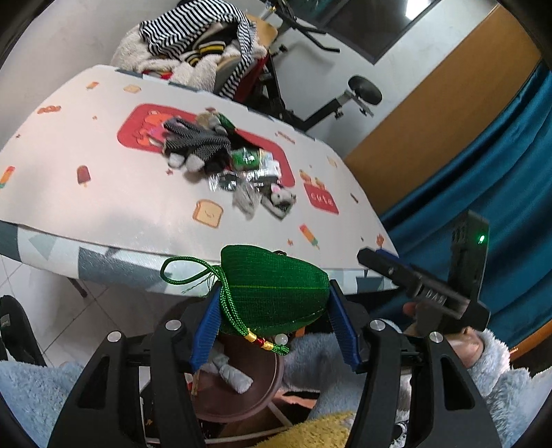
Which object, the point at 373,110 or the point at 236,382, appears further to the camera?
the point at 373,110

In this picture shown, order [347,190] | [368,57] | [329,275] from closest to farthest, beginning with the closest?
[329,275] → [347,190] → [368,57]

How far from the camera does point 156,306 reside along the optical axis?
59.0 centimetres

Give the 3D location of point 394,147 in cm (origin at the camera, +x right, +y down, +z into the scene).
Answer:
(47.1, -30.5, 71.4)

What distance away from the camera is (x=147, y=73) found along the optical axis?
1.866 feet

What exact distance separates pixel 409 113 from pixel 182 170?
31.53 inches

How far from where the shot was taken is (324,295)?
11.3 cm

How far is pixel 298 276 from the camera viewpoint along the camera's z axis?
11.5 cm

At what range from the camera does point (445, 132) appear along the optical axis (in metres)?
0.567

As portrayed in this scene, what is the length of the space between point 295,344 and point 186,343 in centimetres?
50.4

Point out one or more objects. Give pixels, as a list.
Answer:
- blue curtain (501, 165)

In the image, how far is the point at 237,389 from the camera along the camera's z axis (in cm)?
36.0

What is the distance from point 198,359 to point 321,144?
0.817 meters

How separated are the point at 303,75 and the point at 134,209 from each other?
1436 millimetres

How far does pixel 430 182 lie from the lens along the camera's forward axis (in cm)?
67.3

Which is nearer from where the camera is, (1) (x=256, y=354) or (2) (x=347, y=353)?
(2) (x=347, y=353)

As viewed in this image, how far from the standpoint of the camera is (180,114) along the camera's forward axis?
398 mm

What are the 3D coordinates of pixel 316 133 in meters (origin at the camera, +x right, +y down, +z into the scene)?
(0.280, -0.629, 1.365)
